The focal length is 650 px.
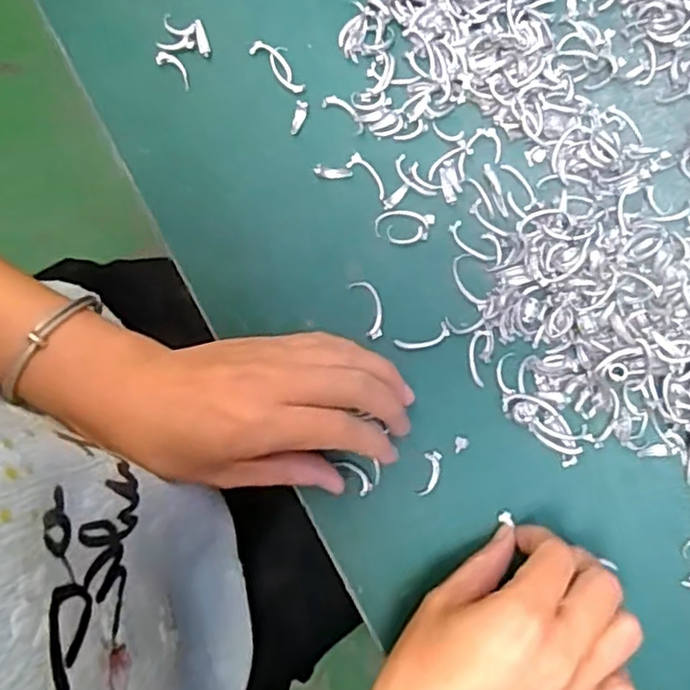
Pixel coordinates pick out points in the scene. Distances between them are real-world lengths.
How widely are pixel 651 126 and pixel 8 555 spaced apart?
355 mm

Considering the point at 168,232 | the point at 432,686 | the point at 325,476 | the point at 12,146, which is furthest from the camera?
the point at 12,146

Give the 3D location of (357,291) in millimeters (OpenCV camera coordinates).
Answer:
(8, -31, 353)

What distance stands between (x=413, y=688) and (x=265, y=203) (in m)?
0.235

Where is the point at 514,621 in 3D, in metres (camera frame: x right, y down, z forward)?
(0.068, 0.104, 0.273)

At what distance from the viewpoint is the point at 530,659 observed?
27.0 cm

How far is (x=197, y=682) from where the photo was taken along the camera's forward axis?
0.413 metres

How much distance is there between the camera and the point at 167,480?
0.318 metres

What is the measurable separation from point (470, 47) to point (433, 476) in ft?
0.769

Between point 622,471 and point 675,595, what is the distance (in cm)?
6.3

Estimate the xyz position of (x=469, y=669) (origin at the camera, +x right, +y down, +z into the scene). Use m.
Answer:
(0.050, 0.120, 0.273)

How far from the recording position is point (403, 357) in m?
0.349

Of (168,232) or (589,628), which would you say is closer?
(589,628)

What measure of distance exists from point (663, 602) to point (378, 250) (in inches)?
8.95

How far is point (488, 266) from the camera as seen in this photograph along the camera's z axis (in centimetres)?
34.7

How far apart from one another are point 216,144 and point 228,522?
0.218 m

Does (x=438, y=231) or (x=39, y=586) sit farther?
(x=438, y=231)

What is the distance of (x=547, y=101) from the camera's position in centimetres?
34.2

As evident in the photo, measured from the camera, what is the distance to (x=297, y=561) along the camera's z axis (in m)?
0.470

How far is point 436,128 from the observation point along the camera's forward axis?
0.350m

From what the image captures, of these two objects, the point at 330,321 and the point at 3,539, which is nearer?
the point at 3,539

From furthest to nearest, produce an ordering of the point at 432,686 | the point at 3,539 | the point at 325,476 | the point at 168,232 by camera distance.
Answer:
the point at 168,232
the point at 325,476
the point at 432,686
the point at 3,539

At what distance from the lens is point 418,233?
0.350 m
